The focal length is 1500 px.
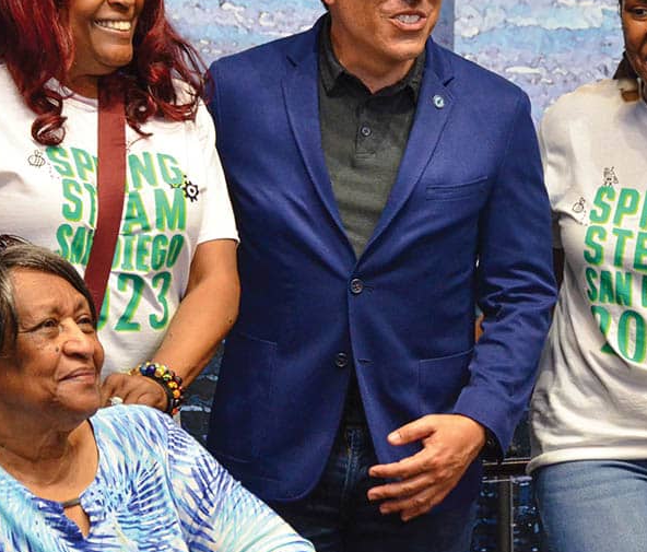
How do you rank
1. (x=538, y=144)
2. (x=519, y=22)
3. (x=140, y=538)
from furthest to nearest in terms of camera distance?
(x=519, y=22) > (x=538, y=144) > (x=140, y=538)

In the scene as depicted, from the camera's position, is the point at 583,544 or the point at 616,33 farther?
the point at 616,33

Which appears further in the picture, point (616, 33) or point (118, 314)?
point (616, 33)

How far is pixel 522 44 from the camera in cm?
404

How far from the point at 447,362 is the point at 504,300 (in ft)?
0.49

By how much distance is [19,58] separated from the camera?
254cm

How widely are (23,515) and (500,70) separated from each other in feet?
7.36

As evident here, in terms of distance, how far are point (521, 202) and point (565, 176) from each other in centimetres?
14

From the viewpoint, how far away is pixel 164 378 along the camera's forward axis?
2.43 m

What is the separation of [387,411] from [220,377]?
0.34 meters

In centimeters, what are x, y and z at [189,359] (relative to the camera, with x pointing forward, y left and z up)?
(247, 22, -14)

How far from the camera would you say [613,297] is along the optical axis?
2.60 m

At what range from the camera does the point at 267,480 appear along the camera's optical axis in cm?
261

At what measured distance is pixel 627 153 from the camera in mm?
2658

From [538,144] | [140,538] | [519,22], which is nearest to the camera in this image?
[140,538]

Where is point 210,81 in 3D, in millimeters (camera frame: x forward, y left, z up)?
(2725, 205, 353)

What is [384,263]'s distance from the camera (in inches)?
101

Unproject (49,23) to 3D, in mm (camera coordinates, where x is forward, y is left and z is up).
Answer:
(2517, 458, 422)

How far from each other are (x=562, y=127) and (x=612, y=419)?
55 centimetres

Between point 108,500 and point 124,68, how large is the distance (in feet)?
2.68

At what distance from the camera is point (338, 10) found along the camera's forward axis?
8.73 ft

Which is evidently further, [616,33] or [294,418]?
[616,33]

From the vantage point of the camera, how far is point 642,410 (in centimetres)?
257
